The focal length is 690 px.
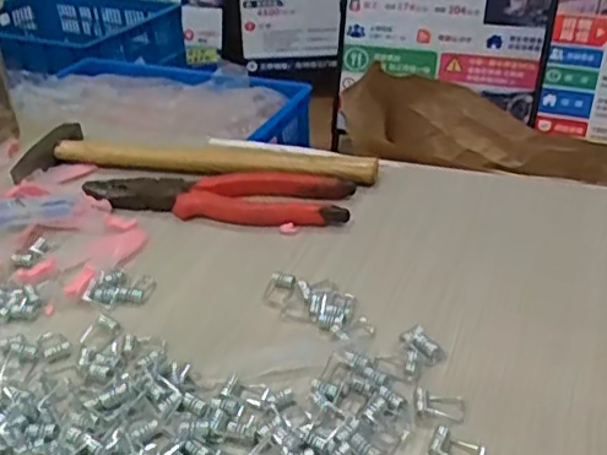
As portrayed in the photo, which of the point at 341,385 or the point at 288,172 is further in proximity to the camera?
the point at 288,172

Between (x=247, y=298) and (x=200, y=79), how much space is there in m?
1.362

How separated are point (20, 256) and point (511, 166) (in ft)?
2.771

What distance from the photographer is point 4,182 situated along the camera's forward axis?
0.507 m

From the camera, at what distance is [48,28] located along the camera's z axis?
8.863 ft

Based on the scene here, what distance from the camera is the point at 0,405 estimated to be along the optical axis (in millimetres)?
327

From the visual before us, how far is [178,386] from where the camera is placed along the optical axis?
1.072 feet

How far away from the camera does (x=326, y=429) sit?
307mm

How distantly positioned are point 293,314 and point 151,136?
1219 mm

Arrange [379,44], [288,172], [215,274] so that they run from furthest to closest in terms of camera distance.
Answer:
[379,44], [288,172], [215,274]

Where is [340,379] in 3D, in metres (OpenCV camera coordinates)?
(0.018, 0.073, 0.329)

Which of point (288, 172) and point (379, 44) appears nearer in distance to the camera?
point (288, 172)

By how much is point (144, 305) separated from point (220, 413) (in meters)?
0.102

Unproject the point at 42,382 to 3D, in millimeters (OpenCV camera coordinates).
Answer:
(-128, 76, 338)

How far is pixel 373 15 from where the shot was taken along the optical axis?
6.863 ft

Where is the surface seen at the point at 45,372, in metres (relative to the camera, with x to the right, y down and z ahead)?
(-0.130, 0.073, 0.347)

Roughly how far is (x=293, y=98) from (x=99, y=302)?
3.935ft

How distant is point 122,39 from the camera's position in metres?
2.279

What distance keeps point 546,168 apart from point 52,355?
89.1cm

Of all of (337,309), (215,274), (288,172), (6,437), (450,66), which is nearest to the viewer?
(6,437)

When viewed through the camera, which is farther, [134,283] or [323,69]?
[323,69]

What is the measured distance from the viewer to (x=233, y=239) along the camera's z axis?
0.437 metres

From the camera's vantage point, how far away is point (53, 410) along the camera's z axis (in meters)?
0.323
